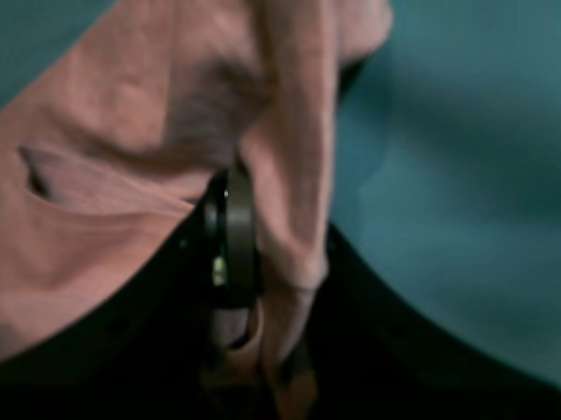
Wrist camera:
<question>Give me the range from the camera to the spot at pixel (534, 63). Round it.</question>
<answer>Roughly 0.09 m.</answer>
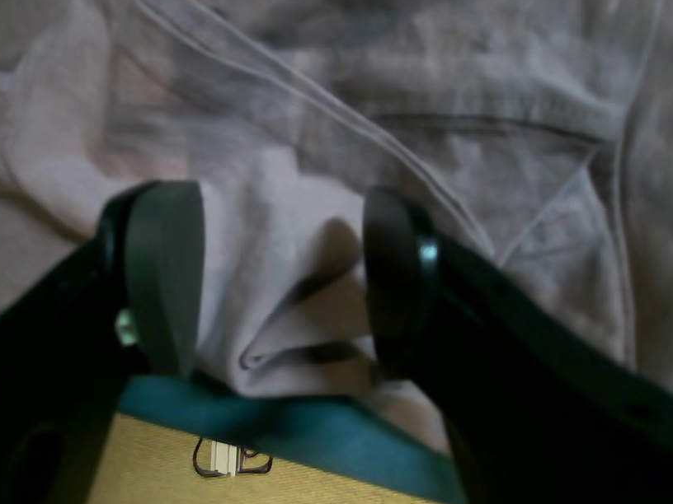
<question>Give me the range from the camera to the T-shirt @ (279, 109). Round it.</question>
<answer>Roughly 0.14 m.</answer>
